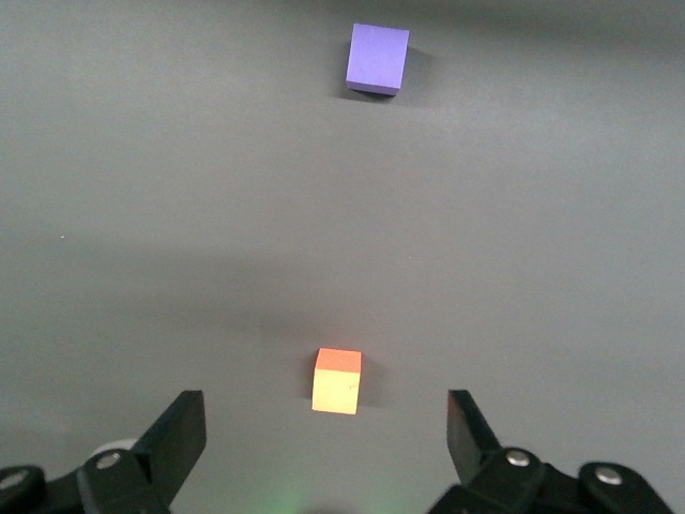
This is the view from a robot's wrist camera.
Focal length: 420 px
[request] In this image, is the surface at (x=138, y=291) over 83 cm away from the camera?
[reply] Nope.
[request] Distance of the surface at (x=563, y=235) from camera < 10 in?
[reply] Nope.
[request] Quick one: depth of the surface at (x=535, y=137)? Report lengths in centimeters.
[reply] It's about 51.5 cm away.
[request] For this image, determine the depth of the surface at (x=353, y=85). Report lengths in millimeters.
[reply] Roughly 476 mm from the viewpoint.
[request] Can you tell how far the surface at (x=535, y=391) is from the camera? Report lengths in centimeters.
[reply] Roughly 59.6 cm from the viewpoint.
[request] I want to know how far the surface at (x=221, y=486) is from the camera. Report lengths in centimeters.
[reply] Roughly 66.3 cm.
